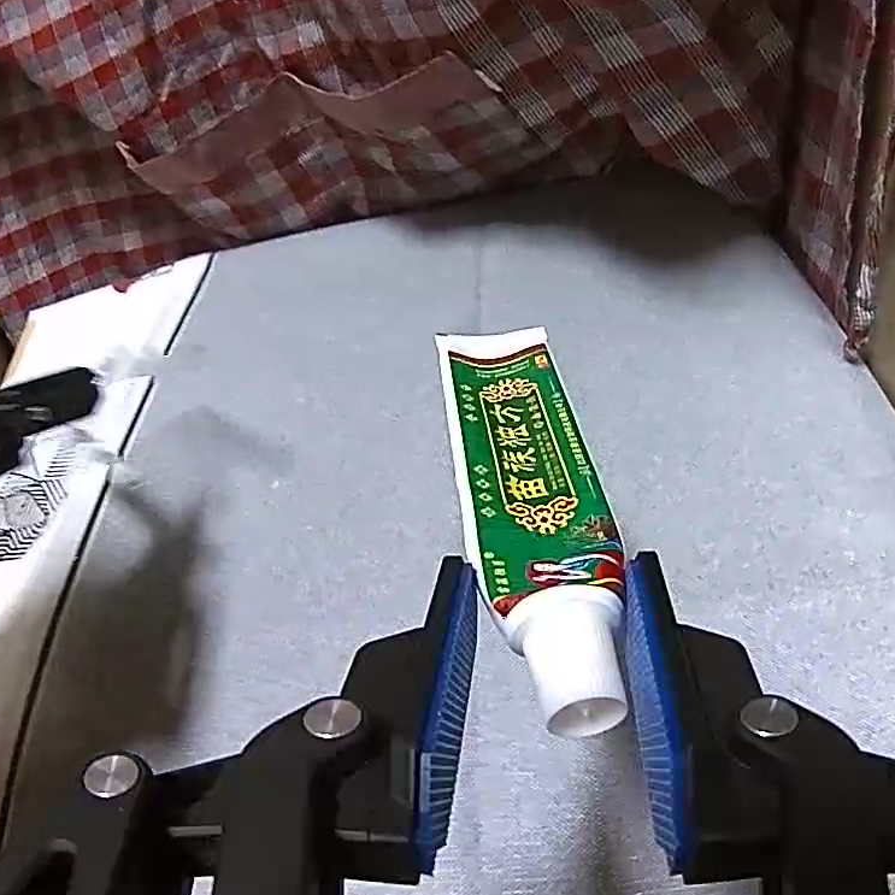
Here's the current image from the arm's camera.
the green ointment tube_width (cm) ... 2.8
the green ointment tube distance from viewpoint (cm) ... 13.6
